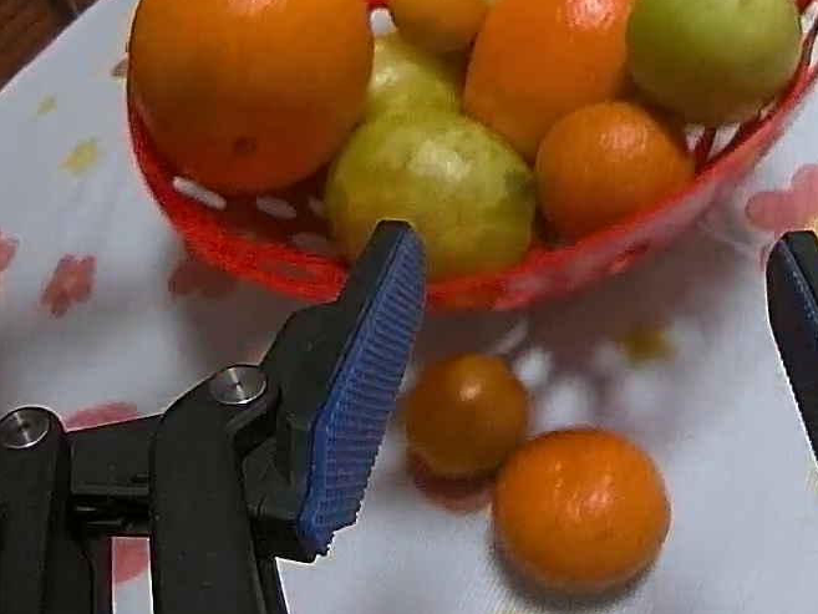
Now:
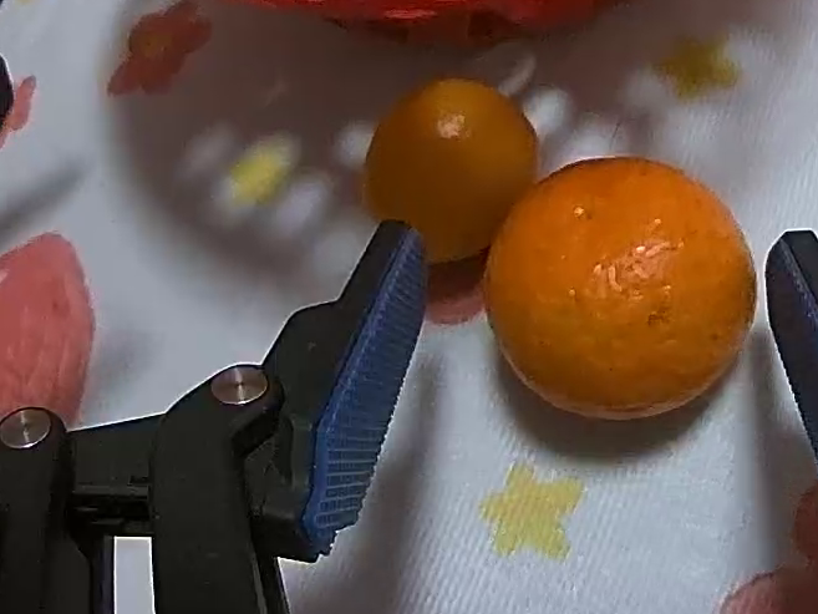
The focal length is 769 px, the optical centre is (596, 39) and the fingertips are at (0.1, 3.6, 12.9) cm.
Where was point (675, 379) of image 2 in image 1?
[616, 564]
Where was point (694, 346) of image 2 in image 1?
[629, 544]
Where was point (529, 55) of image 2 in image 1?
[524, 318]
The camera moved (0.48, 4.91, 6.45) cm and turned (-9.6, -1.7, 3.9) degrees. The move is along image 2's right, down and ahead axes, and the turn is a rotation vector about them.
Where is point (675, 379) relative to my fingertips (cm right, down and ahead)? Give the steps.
In image 1: (616, 564)
Lens distortion: too large to triangulate
Estimated depth ≈ 11.0 cm
Right of the camera ≈ 1.2 cm
Down from the camera ≈ 5.2 cm
Offset = (right, down, depth) − fingertips = (1.2, 5.2, 11.0) − (0.1, 3.6, 12.9) = (1.1, 1.6, -1.9) cm
Between the fingers? maybe
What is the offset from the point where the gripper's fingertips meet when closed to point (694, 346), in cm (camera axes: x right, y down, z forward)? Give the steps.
In image 1: (629, 544)
Lens distortion: too large to triangulate
Estimated depth ≈ 11.0 cm
Right of the camera ≈ 1.5 cm
Down from the camera ≈ 4.7 cm
Offset = (right, down, depth) − fingertips = (1.5, 4.7, 11.0) − (0.1, 3.6, 12.9) = (1.4, 1.1, -1.9) cm
Between the fingers? yes
